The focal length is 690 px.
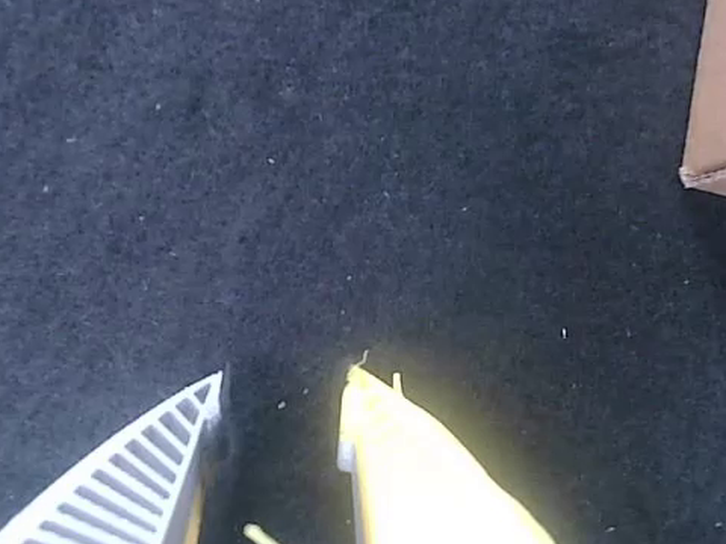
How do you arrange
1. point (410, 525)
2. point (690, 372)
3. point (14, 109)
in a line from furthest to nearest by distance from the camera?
point (690, 372) → point (14, 109) → point (410, 525)

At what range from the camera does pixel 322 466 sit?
13.7cm

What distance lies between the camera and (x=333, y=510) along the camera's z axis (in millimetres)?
136

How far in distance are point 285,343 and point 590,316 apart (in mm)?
66

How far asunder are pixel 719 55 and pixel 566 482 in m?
0.093

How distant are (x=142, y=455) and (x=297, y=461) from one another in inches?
1.76

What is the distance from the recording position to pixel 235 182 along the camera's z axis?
5.44 inches

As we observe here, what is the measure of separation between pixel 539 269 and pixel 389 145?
0.041m

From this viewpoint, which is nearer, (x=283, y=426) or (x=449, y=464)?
(x=449, y=464)

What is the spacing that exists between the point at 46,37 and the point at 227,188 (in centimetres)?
4.6

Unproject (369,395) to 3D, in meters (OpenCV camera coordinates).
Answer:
(0.001, 0.022, 0.120)

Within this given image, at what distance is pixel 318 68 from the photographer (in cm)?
14.4

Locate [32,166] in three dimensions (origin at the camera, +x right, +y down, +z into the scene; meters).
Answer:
(-0.064, -0.021, 0.130)

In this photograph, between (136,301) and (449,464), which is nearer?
(449,464)

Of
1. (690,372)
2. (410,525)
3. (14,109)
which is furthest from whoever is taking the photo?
(690,372)

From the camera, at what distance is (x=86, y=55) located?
134 millimetres

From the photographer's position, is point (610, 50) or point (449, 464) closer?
point (449, 464)

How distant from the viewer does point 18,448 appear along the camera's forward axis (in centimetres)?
12.5

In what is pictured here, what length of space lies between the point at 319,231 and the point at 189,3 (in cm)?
5.3

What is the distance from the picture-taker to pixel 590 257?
0.153 m

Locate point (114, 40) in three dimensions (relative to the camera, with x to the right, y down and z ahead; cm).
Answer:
(-5.0, -4.6, 13.6)

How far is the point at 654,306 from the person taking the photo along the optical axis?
15.5 centimetres

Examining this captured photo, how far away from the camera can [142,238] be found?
5.25 inches
